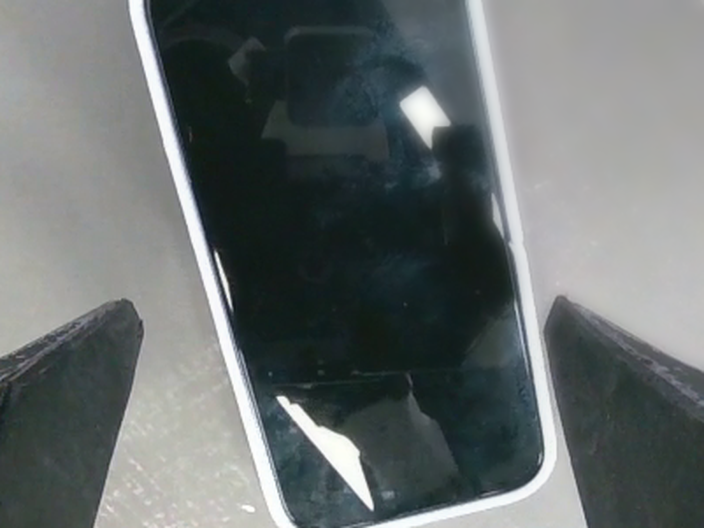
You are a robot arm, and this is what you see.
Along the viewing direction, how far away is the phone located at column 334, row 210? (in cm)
approximately 16.4 centimeters

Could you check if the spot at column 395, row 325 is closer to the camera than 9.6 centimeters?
no

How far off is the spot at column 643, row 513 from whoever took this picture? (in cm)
approximately 10.3 centimeters

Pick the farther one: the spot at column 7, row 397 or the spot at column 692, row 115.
the spot at column 692, row 115

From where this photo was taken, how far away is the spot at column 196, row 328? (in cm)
approximately 17.9 centimeters

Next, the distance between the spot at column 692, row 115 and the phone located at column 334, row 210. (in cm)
approximately 9.2 centimeters

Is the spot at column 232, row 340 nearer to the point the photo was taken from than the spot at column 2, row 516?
no

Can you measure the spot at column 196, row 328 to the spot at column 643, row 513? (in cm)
approximately 11.4 centimeters

